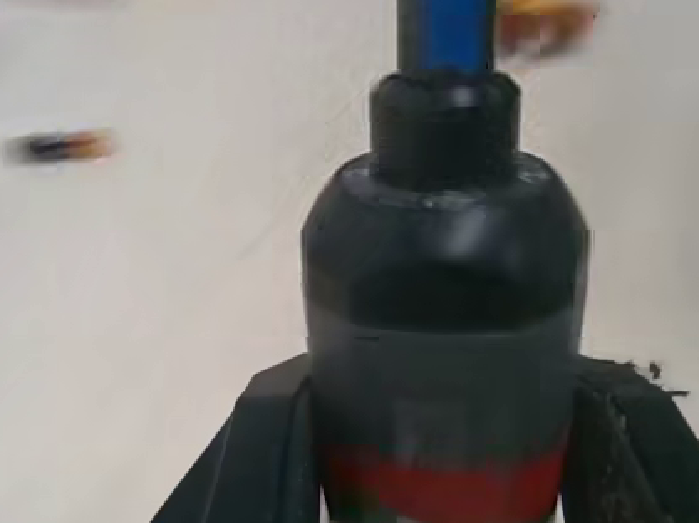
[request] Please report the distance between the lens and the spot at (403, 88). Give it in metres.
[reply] 0.071 metres
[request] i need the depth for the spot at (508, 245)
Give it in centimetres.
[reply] 6.6 centimetres
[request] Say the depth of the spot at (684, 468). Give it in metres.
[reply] 0.063 metres
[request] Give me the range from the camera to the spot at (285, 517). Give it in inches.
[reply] 2.5 inches
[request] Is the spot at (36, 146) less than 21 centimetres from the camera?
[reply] no
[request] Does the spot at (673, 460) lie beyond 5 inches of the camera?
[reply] no
